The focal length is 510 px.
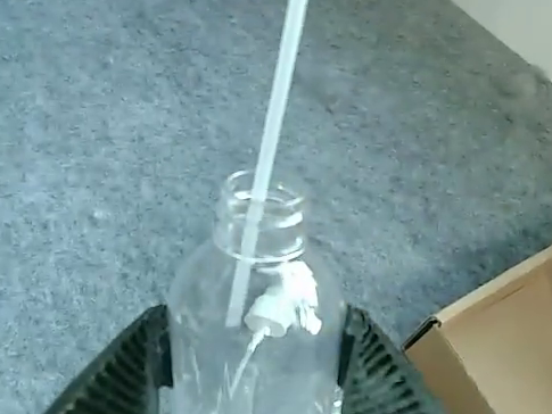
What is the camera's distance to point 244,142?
34.1 cm

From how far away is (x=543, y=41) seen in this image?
1.438 ft

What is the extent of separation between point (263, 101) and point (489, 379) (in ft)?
0.746

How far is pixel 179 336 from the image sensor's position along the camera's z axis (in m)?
0.122

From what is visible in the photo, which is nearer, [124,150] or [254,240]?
[254,240]

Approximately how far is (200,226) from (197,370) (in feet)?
0.578

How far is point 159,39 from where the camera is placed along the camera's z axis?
1.262 feet

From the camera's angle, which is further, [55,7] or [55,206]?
[55,7]

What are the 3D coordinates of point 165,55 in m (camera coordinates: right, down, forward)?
(-0.080, -0.110, 0.376)

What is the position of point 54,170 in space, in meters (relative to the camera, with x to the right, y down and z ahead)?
(-0.130, -0.022, 0.302)

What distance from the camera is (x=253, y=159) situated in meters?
0.334

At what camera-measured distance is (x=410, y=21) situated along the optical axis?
458 mm

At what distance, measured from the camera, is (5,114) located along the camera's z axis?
0.319 meters

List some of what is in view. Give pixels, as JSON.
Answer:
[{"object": "clear bottle", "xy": [257, 408]}]

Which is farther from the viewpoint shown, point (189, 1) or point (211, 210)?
point (189, 1)

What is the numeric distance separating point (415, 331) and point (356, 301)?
1.54 inches

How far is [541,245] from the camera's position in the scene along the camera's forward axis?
1.099 feet

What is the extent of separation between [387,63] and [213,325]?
1.146 feet
